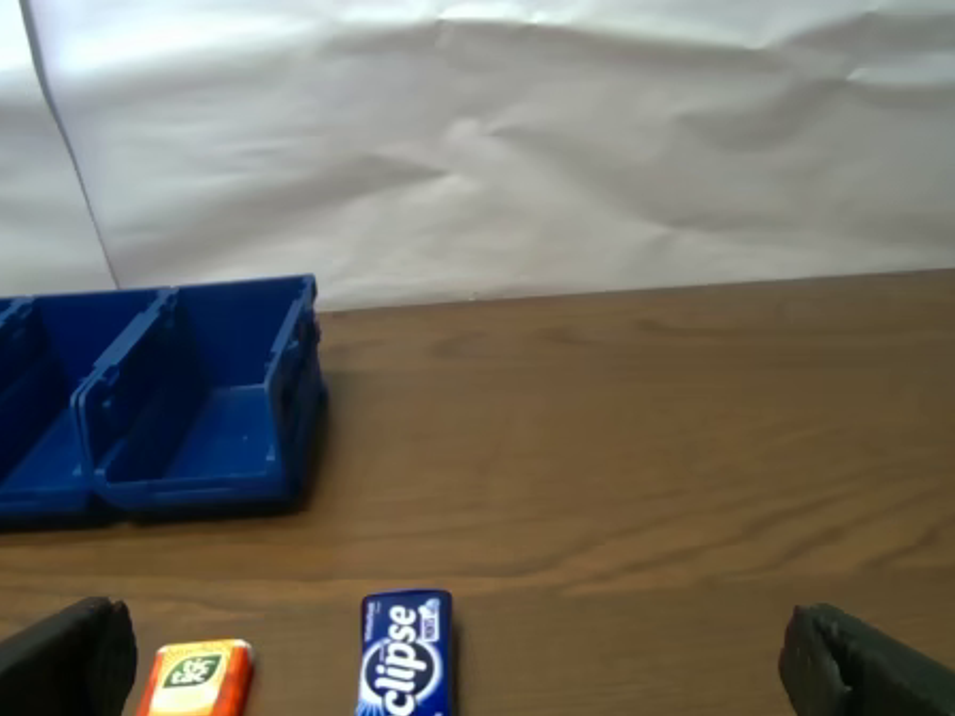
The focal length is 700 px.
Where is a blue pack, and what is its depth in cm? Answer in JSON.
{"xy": [406, 704], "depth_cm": 25.3}
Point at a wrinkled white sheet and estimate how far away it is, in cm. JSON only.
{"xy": [433, 150], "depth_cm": 55.2}
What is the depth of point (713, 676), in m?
0.280
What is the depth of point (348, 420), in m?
0.465
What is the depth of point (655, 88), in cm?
53.6
